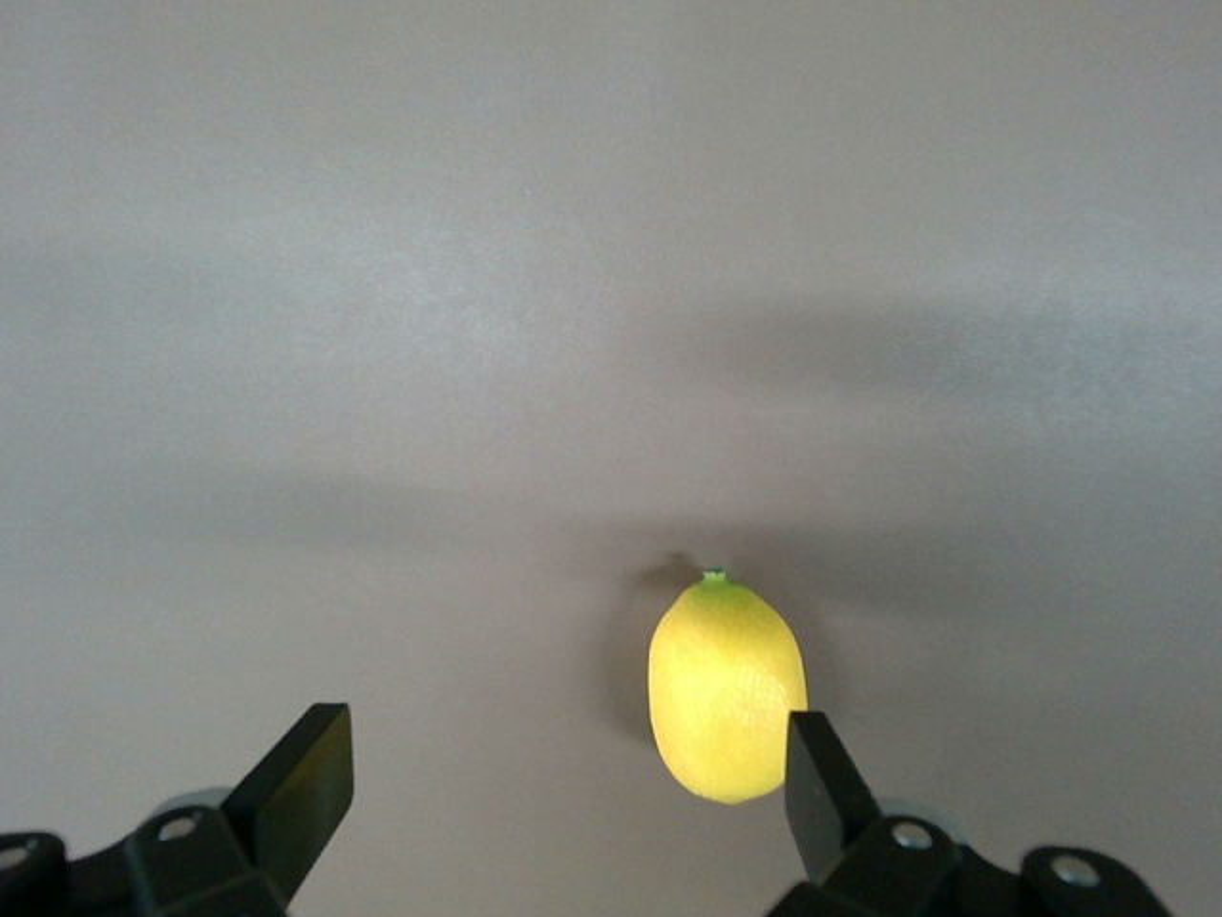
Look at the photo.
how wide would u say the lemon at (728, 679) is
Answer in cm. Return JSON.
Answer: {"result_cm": 5.9}
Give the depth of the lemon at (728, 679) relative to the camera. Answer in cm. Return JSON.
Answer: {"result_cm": 27.2}
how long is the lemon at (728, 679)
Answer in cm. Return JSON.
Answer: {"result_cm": 8.5}
